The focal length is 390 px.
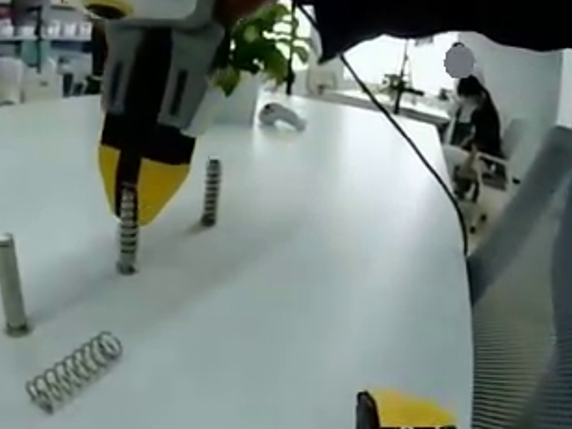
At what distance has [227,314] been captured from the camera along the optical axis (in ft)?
0.77

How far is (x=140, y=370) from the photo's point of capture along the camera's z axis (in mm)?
173

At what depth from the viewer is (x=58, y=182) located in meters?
0.40

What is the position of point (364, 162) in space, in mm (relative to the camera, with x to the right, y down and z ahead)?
(149, -94, 718)

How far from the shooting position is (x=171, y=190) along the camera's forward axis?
22.9 cm

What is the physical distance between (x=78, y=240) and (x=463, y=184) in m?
3.81

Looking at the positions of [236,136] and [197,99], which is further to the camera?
[236,136]

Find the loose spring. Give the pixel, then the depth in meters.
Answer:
[75, 370], 0.155 meters

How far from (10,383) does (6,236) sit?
73 mm

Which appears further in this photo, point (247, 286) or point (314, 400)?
point (247, 286)

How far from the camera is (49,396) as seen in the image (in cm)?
13.6

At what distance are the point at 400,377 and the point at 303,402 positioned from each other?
62 mm

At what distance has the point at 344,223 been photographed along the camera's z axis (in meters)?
0.41

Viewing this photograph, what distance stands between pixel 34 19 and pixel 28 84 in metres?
1.19

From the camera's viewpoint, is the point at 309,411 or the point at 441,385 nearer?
the point at 309,411

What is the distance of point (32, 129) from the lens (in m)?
0.65

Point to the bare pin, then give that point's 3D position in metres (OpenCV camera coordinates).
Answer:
(12,285), at (-0.134, 0.037, 0.159)

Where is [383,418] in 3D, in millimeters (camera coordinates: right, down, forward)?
(31, 56, 99)

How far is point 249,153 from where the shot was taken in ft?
2.16
